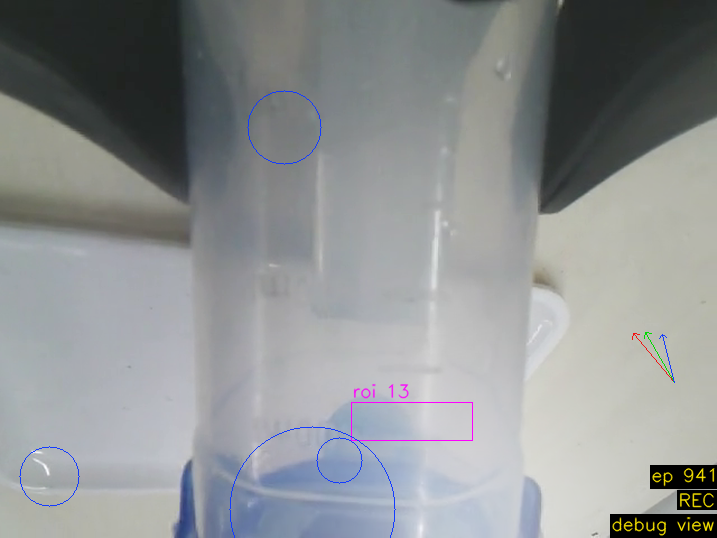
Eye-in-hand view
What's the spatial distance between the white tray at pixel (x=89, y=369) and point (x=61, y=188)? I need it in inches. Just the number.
4
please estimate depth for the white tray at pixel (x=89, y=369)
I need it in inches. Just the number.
10
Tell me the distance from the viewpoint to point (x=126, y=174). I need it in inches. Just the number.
7
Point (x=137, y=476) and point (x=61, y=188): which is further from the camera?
point (x=137, y=476)
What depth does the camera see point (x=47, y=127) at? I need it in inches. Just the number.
6
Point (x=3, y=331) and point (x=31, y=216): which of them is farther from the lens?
point (x=3, y=331)
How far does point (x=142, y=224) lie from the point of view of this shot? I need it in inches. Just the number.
8
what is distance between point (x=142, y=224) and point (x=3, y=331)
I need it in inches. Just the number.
3
